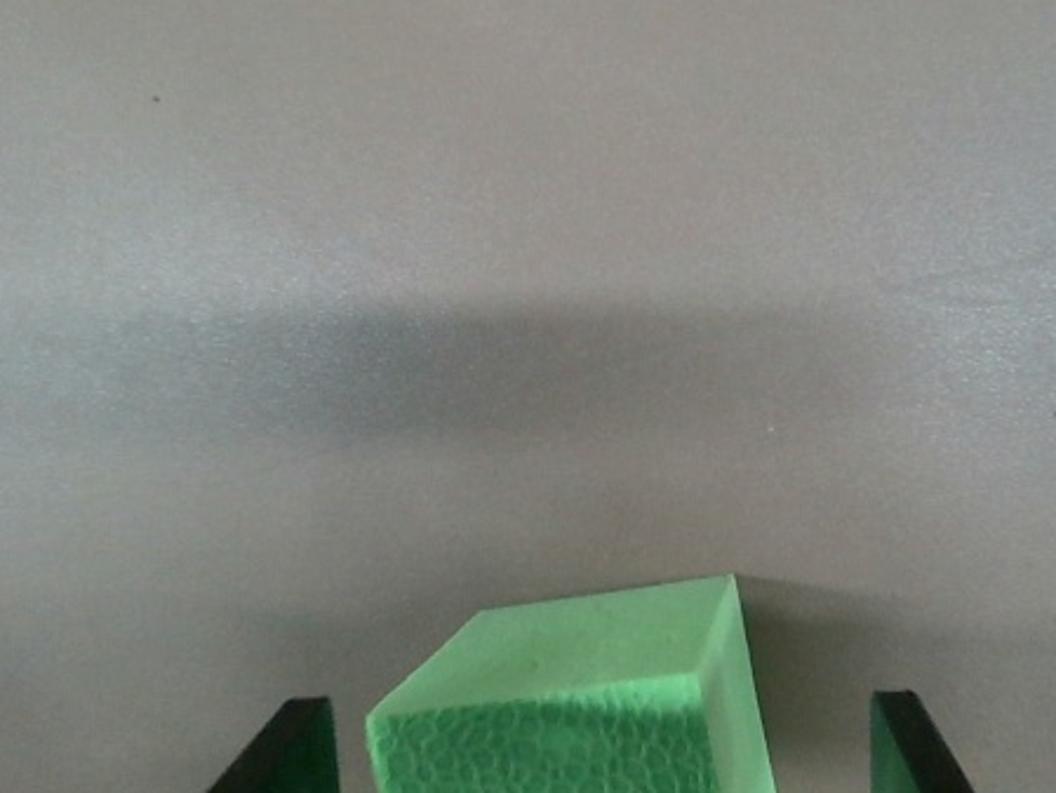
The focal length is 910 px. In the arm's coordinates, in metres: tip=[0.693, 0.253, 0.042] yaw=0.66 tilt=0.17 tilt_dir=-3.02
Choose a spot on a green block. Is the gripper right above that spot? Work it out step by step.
Green block: pixel (575, 770)
Going straight down, the gripper lands at: (606, 707)
Offset right in the image ≈ -0.002 m
Offset up in the image ≈ -0.005 m
Image right, in the arm's axes = (cos(yaw), sin(yaw)) = (cos(0.66), sin(0.66)) = (0.790, 0.613)
Image up, in the arm's axes = (-sin(yaw), cos(yaw)) = (-0.613, 0.790)
Move = offset right × image right + offset up × image up = -0.002 × (0.790, 0.613) + (-0.005) × (-0.613, 0.790) = (0.001, -0.005) m
Goal = tip + move = (0.693, 0.253) + (0.001, -0.005) = (0.694, 0.248) m
Length of the move = √(0.001² + (-0.005)²) = 0.005 m
Lined up (within 0.02 m)? 0.005 < 0.02, so yes
